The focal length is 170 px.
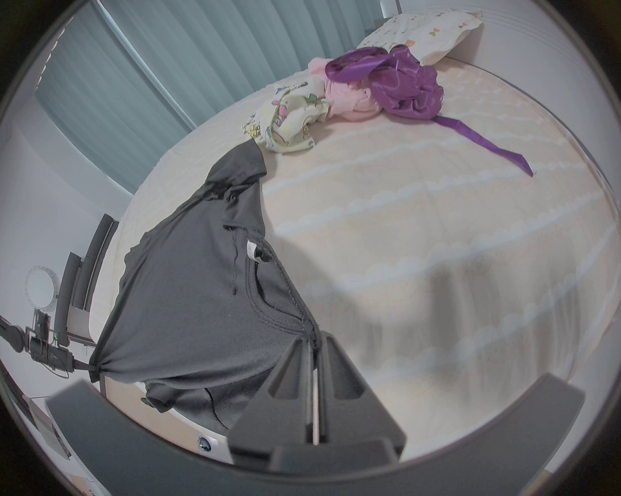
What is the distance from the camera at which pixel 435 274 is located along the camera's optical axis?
0.120 metres

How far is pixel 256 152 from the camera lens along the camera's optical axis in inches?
9.03

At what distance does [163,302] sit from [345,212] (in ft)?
0.953

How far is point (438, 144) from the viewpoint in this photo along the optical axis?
174 millimetres

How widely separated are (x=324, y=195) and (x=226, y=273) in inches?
5.77

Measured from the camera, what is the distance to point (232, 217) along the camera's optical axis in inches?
8.49

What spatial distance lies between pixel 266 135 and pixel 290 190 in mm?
100

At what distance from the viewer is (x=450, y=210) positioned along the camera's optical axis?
5.33 inches

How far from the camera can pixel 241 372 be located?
12.4 centimetres

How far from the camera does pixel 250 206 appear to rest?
216 millimetres

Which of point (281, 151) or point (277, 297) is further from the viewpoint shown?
point (281, 151)

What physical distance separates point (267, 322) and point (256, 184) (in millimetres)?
200

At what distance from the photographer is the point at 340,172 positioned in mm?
204

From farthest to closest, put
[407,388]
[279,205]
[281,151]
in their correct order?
1. [281,151]
2. [279,205]
3. [407,388]

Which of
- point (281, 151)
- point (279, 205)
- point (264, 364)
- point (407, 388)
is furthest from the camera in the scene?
point (281, 151)

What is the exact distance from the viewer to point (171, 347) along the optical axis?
158 mm

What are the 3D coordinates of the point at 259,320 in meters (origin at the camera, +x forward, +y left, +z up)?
(0.144, 0.047, -0.066)

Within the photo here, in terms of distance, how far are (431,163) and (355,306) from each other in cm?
19.2

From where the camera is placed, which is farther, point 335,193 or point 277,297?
point 335,193

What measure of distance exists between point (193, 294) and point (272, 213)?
14.9cm

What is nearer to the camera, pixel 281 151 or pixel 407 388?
pixel 407 388

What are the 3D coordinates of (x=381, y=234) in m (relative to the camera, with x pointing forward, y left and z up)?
(0.151, -0.068, 0.013)

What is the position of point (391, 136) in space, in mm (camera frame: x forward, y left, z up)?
(208, -123, 168)
